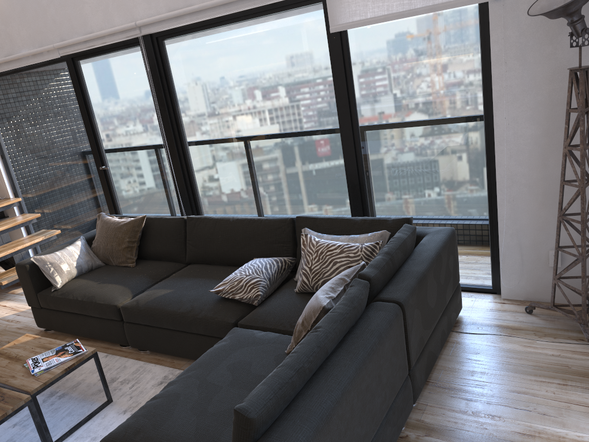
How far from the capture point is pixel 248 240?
3514 millimetres

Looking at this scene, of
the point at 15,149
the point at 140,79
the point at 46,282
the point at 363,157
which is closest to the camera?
the point at 363,157

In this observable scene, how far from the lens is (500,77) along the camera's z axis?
9.38 feet

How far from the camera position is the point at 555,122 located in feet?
9.19

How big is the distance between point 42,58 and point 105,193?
134 centimetres

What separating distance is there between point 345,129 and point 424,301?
1.46 meters

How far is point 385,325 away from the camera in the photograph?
6.92 ft

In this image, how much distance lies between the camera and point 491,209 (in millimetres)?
3205

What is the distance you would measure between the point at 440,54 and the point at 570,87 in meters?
0.81

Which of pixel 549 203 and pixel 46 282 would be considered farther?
pixel 46 282

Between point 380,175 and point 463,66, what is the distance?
876 millimetres

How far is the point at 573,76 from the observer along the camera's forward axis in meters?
2.47

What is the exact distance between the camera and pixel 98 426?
2.71 m

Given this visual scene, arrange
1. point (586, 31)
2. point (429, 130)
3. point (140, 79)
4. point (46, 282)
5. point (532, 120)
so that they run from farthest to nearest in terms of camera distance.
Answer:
point (140, 79)
point (46, 282)
point (429, 130)
point (532, 120)
point (586, 31)

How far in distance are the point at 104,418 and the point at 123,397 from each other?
0.18 metres

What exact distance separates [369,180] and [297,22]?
3.85ft

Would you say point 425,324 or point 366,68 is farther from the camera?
point 366,68

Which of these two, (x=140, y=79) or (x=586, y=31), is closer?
(x=586, y=31)

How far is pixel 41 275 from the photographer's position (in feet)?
12.6

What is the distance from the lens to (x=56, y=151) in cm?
517

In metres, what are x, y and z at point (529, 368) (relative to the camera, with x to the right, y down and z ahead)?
(1.19, 0.71, 2.59)

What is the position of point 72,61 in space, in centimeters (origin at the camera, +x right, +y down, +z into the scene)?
(-200, -150, 459)

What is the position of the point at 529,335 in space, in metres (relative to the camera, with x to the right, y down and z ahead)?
(1.32, 0.60, 2.86)
